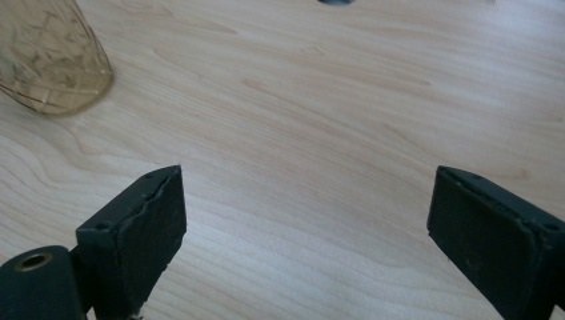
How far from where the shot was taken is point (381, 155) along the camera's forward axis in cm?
20.2

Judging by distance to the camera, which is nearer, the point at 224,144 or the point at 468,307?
the point at 468,307

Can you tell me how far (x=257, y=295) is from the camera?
155 mm

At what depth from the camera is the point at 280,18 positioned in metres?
0.28

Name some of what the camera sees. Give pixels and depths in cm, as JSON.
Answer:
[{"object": "cup", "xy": [48, 60], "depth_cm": 18.1}]

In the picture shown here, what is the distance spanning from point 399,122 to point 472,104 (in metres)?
0.06

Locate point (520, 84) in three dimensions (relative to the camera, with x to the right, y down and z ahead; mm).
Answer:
(197, -62, 237)

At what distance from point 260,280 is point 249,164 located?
2.93 inches

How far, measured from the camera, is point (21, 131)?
8.25 inches

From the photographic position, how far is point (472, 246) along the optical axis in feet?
0.25

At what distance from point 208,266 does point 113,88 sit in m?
0.17

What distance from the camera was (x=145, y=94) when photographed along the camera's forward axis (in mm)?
229

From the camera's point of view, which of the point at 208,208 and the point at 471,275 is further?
the point at 208,208

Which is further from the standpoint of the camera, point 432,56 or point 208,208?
point 432,56

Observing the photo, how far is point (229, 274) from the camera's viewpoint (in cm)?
16.1

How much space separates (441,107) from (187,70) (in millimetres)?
208

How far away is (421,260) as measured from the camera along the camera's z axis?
16.6cm

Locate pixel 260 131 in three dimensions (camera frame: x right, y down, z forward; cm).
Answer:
(-1.6, -2.1, 21.1)
